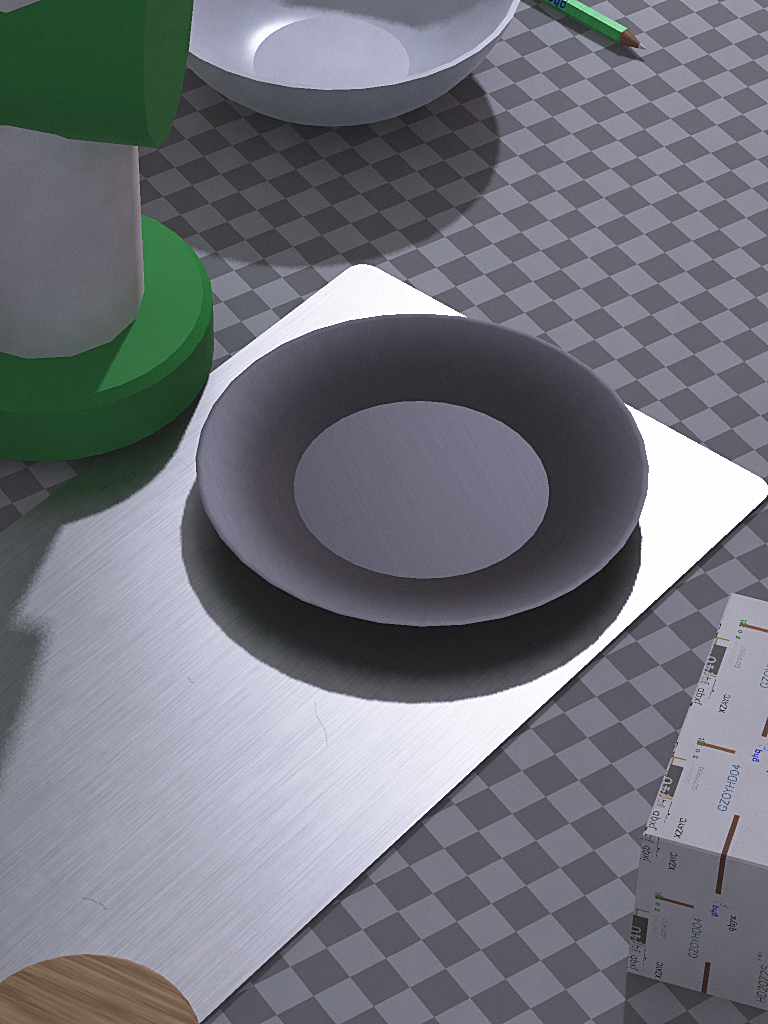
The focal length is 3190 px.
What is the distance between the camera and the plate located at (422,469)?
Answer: About 1.33m
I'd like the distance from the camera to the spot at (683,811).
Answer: About 1.11m
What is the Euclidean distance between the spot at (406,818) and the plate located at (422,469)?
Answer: About 0.19m
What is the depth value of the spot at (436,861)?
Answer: About 1.19m
